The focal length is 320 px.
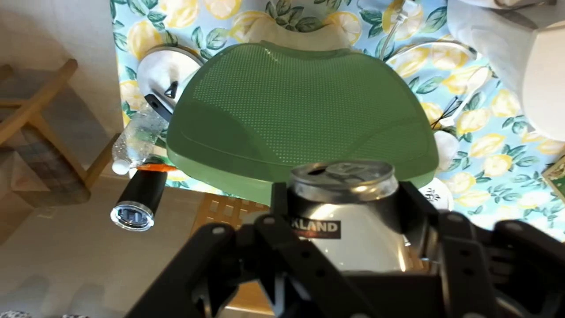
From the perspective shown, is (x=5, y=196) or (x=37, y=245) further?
(x=37, y=245)

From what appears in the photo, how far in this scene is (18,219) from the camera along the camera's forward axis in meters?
1.204

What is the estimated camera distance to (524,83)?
1.193 ft

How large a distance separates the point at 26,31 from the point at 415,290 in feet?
5.987

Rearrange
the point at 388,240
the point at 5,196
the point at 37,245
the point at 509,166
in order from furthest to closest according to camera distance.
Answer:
the point at 37,245, the point at 5,196, the point at 509,166, the point at 388,240

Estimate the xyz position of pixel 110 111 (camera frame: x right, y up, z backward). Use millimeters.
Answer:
(-884, 256, -1644)

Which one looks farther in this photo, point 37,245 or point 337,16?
point 37,245

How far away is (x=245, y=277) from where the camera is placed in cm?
11.7

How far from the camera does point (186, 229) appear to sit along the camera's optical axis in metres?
1.724

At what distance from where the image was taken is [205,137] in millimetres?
308

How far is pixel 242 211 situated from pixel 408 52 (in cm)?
74.1

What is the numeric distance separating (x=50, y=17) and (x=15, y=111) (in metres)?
0.442

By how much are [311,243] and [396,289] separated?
27 millimetres

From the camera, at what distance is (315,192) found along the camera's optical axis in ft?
0.459

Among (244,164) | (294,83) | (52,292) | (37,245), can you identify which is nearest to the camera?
(244,164)

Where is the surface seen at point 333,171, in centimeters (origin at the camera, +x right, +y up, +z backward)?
(2.4, -0.5, -16.0)

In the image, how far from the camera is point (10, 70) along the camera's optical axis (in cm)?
150.5

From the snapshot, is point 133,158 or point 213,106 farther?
point 133,158

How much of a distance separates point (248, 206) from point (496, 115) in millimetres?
783

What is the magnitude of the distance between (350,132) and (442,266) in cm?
22.9

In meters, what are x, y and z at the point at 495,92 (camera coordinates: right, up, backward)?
(0.451, 0.148, -0.696)

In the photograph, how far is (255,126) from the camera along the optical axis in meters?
0.310

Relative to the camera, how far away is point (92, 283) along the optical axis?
143.5 centimetres
